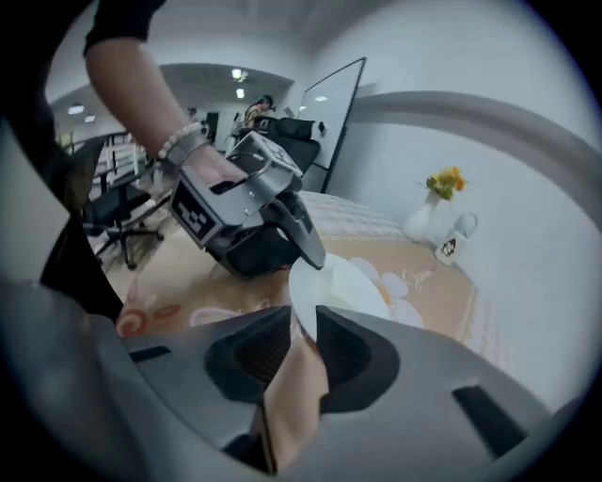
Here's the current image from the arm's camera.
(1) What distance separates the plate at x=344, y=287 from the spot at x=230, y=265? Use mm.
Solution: 139
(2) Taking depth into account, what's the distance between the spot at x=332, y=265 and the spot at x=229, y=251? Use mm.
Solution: 134
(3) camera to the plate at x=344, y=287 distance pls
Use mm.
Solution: 173
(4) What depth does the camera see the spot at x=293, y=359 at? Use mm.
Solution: 91
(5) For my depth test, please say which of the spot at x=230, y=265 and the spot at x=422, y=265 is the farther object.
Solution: spot at x=422, y=265
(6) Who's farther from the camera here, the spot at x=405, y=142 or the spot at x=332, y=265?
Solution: spot at x=405, y=142
